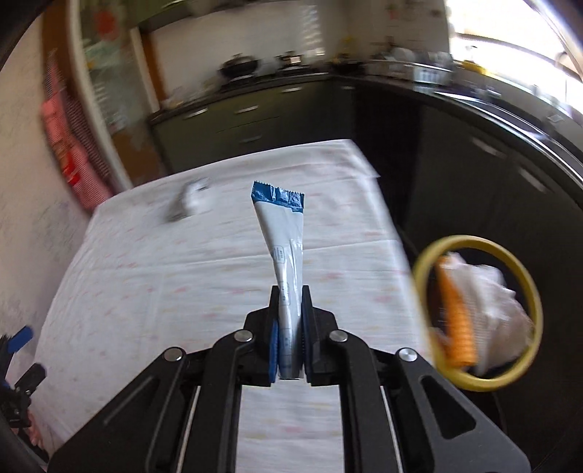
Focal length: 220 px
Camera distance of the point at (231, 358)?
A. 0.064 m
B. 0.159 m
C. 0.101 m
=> A
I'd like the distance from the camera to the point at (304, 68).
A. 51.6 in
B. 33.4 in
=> A
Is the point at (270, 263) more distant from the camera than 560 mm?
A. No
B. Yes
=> A
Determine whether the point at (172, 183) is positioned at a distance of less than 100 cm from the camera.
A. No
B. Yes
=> B
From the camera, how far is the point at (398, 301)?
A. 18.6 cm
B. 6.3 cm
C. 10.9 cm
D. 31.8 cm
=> A
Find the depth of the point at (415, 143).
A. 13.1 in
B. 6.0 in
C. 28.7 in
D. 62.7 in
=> C
